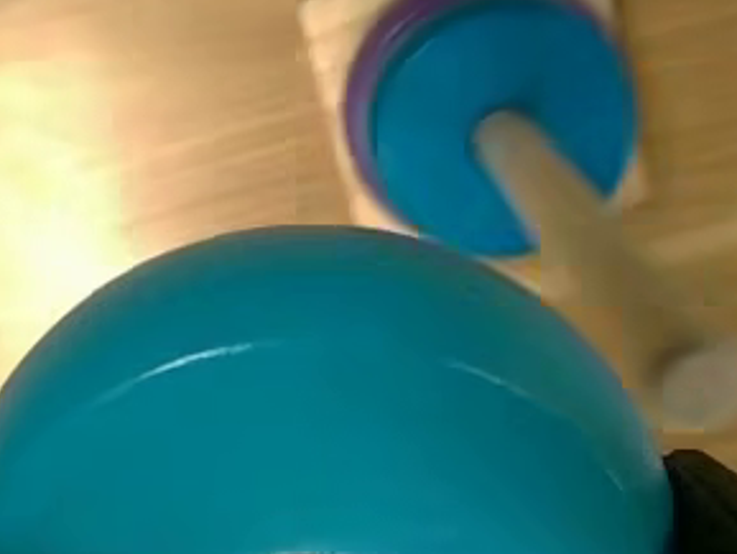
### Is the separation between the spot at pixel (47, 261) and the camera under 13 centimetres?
no

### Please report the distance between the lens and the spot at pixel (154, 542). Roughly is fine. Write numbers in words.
eight centimetres

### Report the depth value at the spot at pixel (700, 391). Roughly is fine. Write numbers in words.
twelve centimetres

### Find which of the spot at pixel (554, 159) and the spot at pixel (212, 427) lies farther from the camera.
the spot at pixel (554, 159)

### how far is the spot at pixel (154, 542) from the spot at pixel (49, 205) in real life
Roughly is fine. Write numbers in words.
twenty-four centimetres

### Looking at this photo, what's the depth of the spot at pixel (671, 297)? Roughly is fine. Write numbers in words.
fourteen centimetres

